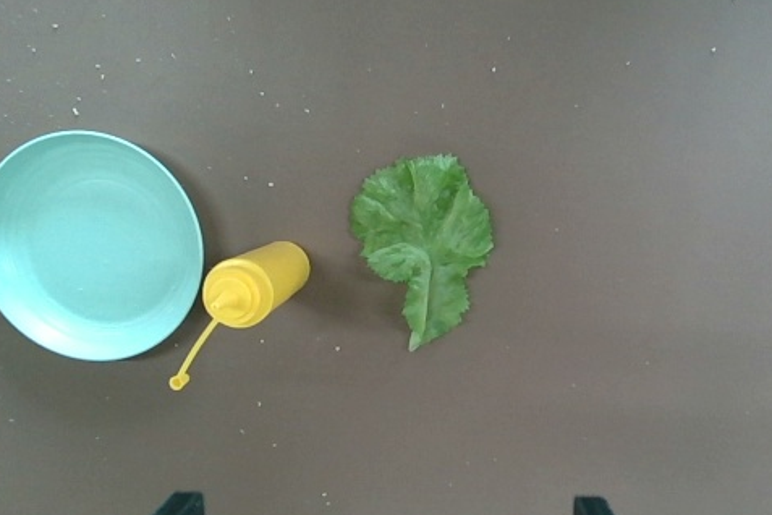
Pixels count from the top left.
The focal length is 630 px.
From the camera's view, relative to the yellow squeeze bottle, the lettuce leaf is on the right.
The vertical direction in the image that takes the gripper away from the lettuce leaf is down.
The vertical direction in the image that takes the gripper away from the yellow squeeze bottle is down.
